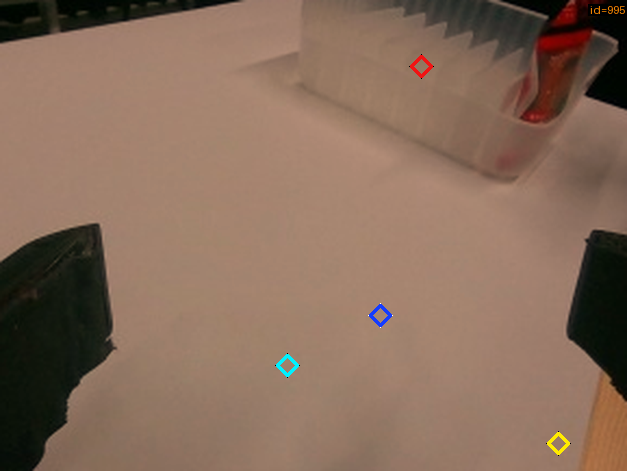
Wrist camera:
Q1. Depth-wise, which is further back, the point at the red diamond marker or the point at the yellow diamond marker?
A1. point at the red diamond marker

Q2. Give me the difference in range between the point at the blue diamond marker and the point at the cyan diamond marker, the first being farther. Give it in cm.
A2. 3.2

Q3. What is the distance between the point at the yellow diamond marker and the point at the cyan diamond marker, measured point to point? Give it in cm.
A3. 11.7

